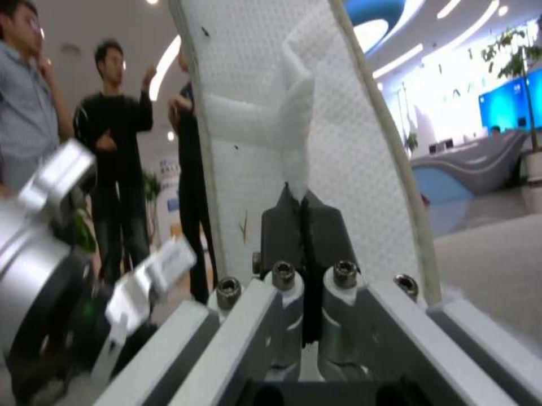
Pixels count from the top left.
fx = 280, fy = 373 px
Pixel [457, 266] is at a depth of 5.9 ft.
The real-world distance between pixel [529, 318] and pixel [473, 285] is approximately 1.4 ft.
The camera depth at pixel [529, 318] is 3.4 ft.
The camera is separated from pixel [473, 285] by 4.7 ft.
The image puts pixel [472, 282] at a depth of 4.8 ft.
